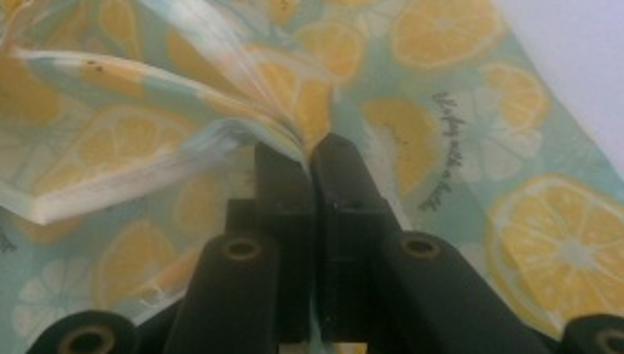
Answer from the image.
Please verify whether the lens is less than 41 cm from the surface at (494, 23). Answer yes or no.

Yes.

Please verify whether the lens is less than 3 cm from the surface at (233, 293). Answer yes or no.

No.

Please verify whether the lens is less than 10 cm from the surface at (364, 297). Answer yes or no.

Yes.

Please verify whether the lens is less than 10 cm from the surface at (397, 178). Answer yes or no.

No.

